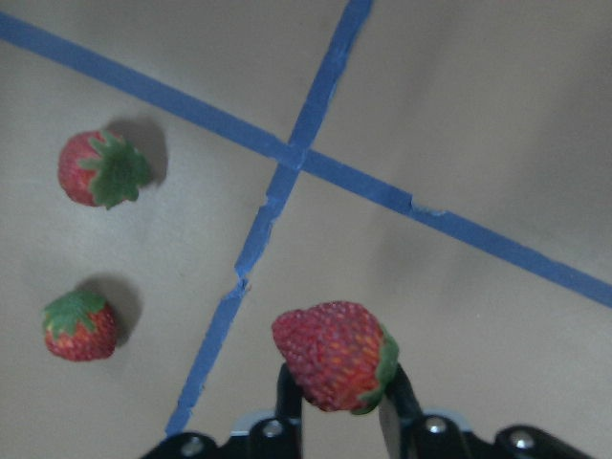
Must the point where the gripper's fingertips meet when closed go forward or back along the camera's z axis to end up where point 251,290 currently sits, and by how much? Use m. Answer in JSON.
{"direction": "forward", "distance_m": 0.050}

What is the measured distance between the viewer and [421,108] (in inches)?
7.02

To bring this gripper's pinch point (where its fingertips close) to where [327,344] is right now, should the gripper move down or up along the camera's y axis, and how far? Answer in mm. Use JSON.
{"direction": "up", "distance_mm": 27}

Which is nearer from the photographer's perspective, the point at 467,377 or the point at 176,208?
the point at 176,208

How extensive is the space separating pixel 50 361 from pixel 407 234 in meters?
0.194

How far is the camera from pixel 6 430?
249mm

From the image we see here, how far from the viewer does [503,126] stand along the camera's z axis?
17.9 centimetres

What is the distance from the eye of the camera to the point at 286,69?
175 millimetres

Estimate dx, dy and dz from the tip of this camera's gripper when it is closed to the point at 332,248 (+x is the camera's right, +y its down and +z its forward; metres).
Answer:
(-0.001, -0.050, 0.041)

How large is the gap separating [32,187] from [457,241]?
190 mm

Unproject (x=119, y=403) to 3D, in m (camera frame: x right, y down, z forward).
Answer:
(-0.101, 0.092, 0.238)

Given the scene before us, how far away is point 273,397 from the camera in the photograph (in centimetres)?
23.3

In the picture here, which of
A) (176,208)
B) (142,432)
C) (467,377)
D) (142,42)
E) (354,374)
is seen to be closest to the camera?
(354,374)

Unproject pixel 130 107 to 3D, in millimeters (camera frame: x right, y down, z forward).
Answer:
(-73, -51, 182)

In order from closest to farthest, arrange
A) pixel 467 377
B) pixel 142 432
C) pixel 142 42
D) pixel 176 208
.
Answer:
pixel 142 42, pixel 176 208, pixel 467 377, pixel 142 432

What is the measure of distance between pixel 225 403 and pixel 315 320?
0.434ft

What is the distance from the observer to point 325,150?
18.6 cm

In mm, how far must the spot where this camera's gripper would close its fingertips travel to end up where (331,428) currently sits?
92

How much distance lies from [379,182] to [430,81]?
1.75 inches

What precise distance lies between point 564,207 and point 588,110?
0.040m

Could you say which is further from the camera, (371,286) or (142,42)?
(371,286)

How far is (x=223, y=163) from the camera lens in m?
0.189

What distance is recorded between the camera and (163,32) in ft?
0.563

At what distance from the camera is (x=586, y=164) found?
184 mm

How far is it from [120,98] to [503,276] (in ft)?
0.601

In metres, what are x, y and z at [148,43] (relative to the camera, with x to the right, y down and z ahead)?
(-0.062, -0.073, 0.173)
